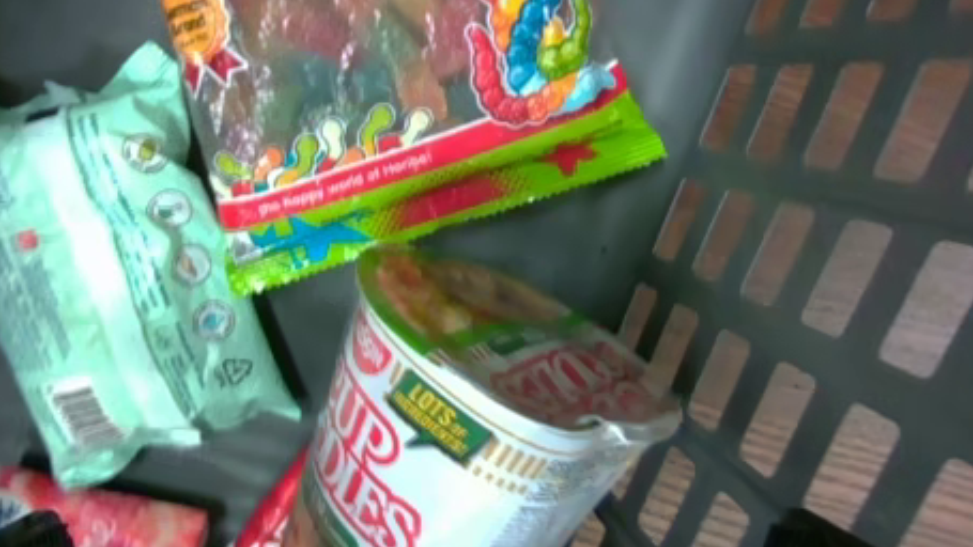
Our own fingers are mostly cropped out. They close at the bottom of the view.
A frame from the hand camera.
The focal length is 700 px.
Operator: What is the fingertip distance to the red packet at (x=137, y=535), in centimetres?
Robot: My estimate: 17.1 cm.
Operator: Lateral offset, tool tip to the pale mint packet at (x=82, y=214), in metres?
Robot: Something like 0.097 m left.
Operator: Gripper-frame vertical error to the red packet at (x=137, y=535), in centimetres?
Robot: Move 9.9 cm down.
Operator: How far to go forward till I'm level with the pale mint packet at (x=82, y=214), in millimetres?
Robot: About 117 mm.
